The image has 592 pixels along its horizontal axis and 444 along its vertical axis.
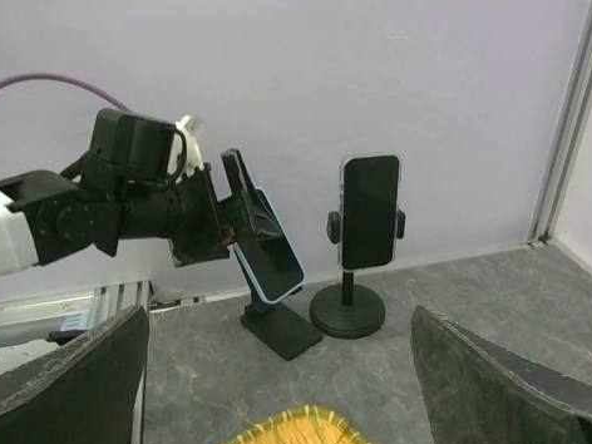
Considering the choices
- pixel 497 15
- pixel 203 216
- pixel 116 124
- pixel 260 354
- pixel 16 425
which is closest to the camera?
pixel 16 425

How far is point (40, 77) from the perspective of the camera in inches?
24.71

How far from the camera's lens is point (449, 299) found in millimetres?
754

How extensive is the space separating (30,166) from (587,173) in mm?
869

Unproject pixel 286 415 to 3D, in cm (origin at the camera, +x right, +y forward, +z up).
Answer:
(-1.1, 53.9, -21.8)

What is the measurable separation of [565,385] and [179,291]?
0.806 metres

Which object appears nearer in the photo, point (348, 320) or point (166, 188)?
point (166, 188)

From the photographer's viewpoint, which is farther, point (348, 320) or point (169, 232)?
point (348, 320)

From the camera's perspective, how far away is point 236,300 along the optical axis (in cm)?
77.0

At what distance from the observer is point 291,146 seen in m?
0.758

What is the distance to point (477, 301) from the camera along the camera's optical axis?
2.446 feet

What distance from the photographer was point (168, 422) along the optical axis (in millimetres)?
576

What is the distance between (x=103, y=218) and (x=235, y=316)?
0.354 meters

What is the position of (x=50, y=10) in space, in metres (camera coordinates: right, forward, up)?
(-0.300, 0.604, 0.258)

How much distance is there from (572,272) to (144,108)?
2.334 ft

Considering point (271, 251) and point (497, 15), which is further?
point (497, 15)

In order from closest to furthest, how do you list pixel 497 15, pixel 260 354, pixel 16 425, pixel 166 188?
pixel 16 425 < pixel 166 188 < pixel 260 354 < pixel 497 15

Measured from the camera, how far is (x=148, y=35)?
641mm

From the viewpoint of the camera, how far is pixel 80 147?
691mm

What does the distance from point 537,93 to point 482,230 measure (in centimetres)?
25.5

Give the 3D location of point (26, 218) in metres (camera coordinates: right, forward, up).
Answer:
(-0.209, 0.375, 0.002)

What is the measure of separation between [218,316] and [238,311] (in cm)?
3.1

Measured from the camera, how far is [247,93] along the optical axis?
704mm
